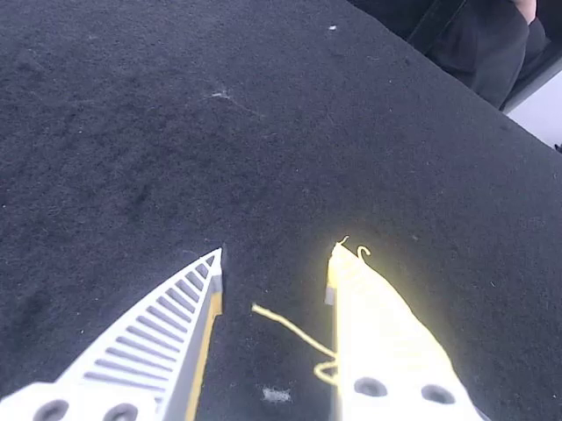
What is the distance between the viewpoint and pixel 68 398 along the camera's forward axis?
0.071 meters

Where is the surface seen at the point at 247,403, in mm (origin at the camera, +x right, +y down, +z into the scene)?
(-10, 92, 185)

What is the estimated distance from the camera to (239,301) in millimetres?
207

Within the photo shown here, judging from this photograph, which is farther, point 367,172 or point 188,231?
point 367,172

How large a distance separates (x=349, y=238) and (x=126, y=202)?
133 millimetres

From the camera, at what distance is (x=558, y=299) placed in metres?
0.289

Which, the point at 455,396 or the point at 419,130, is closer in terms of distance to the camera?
the point at 455,396

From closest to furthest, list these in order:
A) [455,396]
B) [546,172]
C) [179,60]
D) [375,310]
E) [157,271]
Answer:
[455,396] < [375,310] < [157,271] < [179,60] < [546,172]

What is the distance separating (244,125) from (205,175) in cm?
5.1

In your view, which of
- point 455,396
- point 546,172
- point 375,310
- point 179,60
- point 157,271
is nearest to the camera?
point 455,396

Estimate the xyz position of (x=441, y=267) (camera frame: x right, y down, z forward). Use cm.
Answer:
(11.4, 4.1, 26.5)

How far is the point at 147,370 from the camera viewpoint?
85 mm

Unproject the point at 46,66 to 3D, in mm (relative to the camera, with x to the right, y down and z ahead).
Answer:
(-131, -83, 237)

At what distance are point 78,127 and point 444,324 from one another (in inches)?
9.60

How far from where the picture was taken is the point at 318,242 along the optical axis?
9.51 inches

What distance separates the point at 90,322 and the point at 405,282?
7.02 inches

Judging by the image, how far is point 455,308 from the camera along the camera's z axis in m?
0.253

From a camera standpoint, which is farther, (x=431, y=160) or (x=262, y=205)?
(x=431, y=160)

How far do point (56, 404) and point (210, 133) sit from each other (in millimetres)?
199

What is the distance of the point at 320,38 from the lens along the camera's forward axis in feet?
1.146

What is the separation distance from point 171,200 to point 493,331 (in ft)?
0.708

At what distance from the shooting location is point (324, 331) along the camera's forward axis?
21.5 centimetres

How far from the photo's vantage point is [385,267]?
24.9cm
